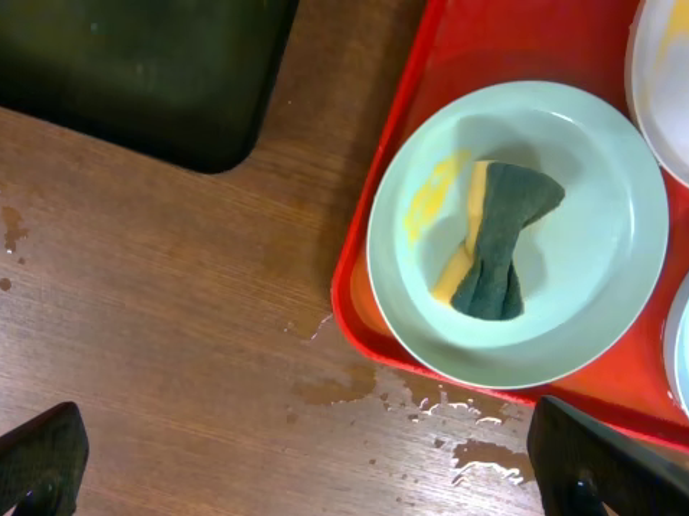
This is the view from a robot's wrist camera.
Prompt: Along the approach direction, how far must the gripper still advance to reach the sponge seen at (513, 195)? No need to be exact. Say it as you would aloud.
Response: eighteen centimetres

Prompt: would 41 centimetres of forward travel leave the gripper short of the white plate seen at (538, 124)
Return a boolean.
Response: false

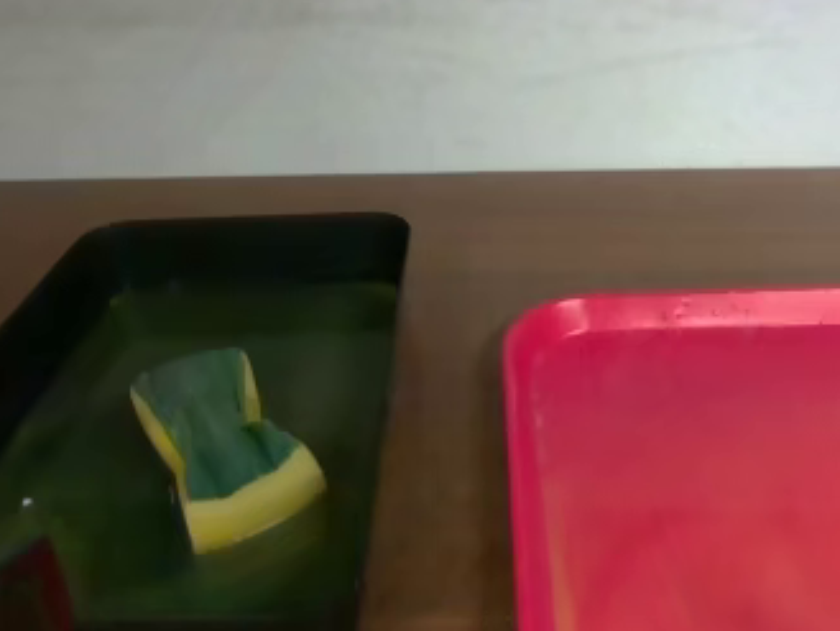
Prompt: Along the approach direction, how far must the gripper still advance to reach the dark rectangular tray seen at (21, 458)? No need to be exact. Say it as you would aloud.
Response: twenty-two centimetres

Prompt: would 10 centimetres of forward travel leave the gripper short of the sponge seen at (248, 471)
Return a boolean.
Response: true

